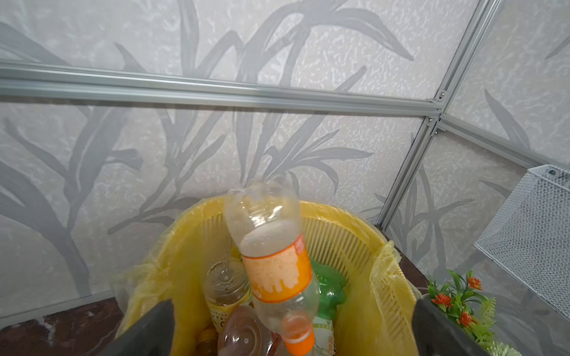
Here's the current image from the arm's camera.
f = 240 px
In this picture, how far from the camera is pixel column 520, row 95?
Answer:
approximately 49.1 cm
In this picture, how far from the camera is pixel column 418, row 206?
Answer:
approximately 72.0 cm
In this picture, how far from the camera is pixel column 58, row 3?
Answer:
approximately 27.9 cm
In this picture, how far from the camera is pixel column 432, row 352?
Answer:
approximately 8.1 cm
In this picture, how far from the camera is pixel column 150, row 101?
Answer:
approximately 36.8 cm
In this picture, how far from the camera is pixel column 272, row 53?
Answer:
approximately 40.4 cm
